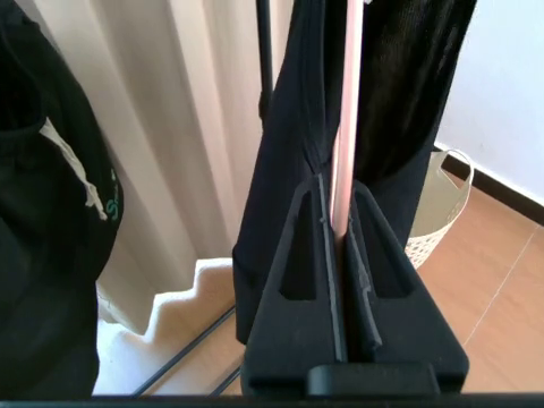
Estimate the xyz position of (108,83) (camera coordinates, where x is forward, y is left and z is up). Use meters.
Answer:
(0.742, 0.315, 0.234)

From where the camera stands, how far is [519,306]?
121.9cm

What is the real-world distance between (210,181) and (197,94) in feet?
0.889

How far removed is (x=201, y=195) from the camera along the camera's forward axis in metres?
1.076

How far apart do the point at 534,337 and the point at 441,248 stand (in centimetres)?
41.6

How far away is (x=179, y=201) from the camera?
1.080m

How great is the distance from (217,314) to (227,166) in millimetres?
509

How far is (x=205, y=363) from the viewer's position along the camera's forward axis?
115.4 centimetres

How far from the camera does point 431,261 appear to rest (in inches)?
53.11

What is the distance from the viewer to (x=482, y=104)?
51.76 inches

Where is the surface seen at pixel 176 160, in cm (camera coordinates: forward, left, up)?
(95.5, 23.9, 11.0)

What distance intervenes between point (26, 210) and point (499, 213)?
160.4cm

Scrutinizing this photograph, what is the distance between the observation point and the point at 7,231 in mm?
367

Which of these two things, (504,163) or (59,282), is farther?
(504,163)

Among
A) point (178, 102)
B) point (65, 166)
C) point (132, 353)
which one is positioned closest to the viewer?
point (65, 166)

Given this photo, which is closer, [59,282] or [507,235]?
[59,282]

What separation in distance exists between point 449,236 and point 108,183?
4.100ft

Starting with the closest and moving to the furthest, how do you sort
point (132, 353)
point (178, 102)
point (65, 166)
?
point (65, 166)
point (178, 102)
point (132, 353)

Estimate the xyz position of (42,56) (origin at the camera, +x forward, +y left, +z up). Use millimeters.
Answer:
(469, 276, 179)

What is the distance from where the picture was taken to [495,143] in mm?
1363

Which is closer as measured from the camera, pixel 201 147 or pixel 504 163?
pixel 201 147

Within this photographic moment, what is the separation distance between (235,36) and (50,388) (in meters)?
0.703

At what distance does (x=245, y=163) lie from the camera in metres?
1.126
